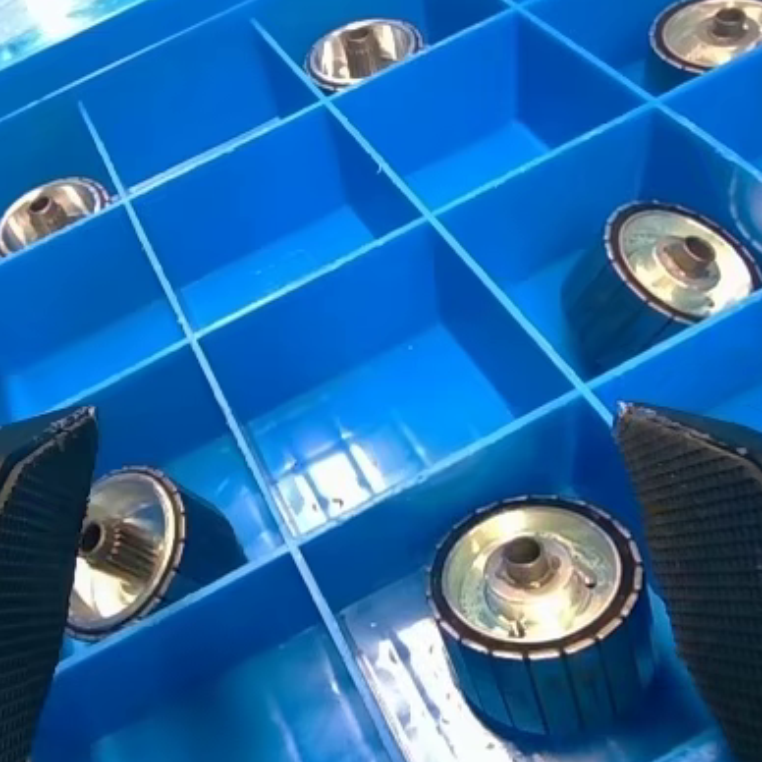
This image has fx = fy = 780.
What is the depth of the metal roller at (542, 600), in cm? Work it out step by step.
True span ~ 3.6 cm
Edge pixels: (511, 499), (584, 732)
Span in pixels = sqrt((584 - 511)**2 + (732 - 499)**2) = 244 px
Depth = focal length * true span / span in pixels = 780 * 3.6 / 244 = 11.5 cm
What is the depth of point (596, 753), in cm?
12.4
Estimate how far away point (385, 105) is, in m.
0.192
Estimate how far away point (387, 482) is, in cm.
16.3
